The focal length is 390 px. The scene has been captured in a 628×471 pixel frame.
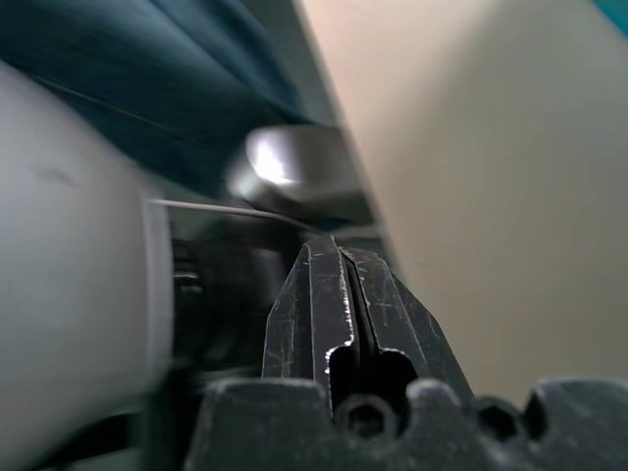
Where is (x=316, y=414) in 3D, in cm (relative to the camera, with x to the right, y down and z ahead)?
(0.1, 2.3, 4.9)

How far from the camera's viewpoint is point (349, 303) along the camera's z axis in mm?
66

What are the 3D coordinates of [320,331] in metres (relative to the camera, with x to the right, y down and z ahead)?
(0.002, 0.015, 0.062)

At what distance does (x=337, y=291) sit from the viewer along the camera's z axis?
2.69 inches

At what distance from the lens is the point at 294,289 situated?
7.2cm

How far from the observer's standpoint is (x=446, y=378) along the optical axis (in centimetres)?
5.9

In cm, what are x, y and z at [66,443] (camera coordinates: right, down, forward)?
(-9.4, 8.1, 14.9)

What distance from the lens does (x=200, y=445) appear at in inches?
1.75

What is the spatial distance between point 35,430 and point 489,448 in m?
0.15

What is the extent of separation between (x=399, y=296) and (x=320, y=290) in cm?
1.4

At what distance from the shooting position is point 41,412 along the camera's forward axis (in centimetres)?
13.5

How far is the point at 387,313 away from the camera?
0.07 m

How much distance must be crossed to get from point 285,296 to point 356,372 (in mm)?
19

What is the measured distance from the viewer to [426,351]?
0.06 meters

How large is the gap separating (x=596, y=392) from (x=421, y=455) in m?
0.03

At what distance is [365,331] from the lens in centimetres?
6.3

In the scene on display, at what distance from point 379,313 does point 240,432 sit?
30 millimetres
